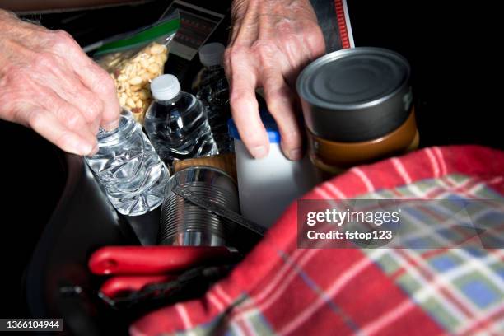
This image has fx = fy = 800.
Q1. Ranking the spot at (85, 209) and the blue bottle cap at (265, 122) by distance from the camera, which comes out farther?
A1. blue bottle cap at (265, 122)

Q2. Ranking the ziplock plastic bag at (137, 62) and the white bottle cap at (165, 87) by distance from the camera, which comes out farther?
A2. ziplock plastic bag

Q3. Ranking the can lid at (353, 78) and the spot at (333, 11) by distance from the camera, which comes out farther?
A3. spot at (333, 11)

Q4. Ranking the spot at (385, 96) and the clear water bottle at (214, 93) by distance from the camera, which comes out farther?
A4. clear water bottle at (214, 93)

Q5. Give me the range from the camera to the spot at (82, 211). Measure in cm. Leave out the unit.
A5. 60

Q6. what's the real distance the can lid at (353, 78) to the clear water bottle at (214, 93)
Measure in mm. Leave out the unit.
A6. 312

